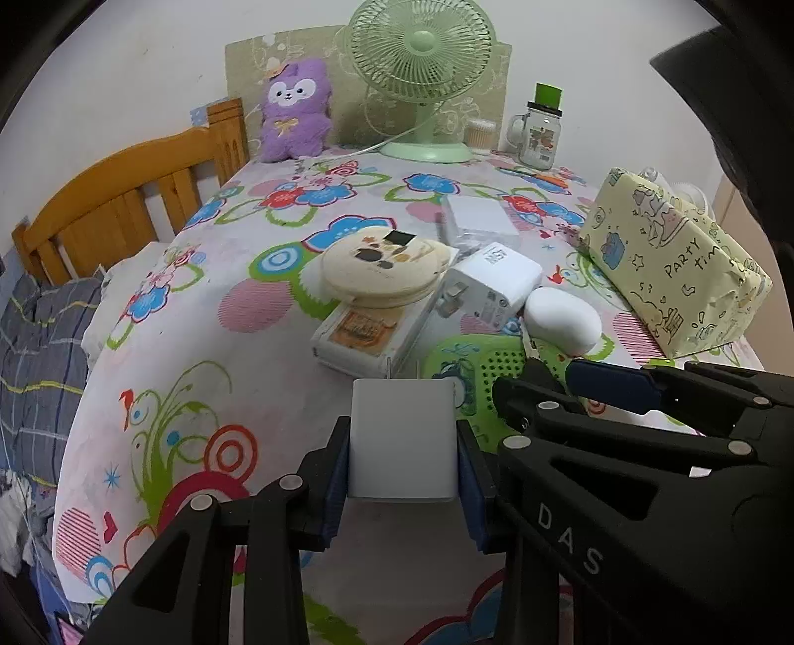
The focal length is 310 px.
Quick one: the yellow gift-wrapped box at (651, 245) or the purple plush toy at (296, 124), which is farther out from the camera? the purple plush toy
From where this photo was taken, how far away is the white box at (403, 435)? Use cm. 10.1 cm
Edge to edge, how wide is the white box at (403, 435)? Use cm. 3.6 cm
